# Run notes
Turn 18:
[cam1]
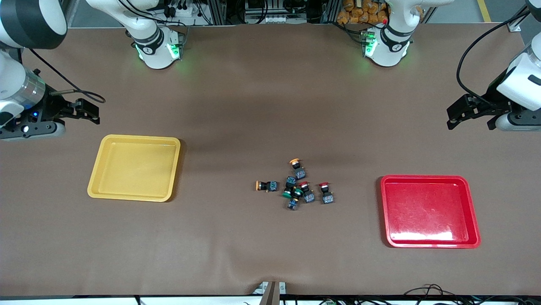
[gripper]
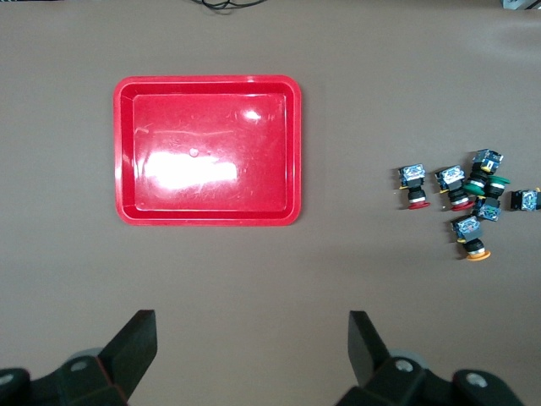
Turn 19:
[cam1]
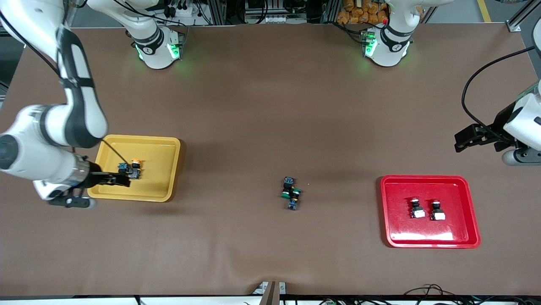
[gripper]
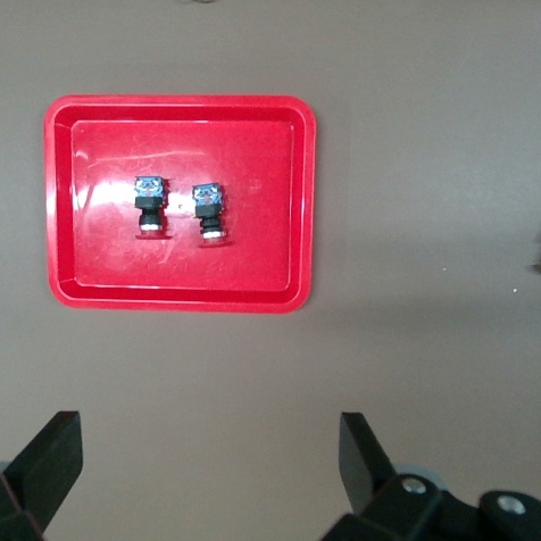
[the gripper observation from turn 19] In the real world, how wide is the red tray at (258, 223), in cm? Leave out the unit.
33.3
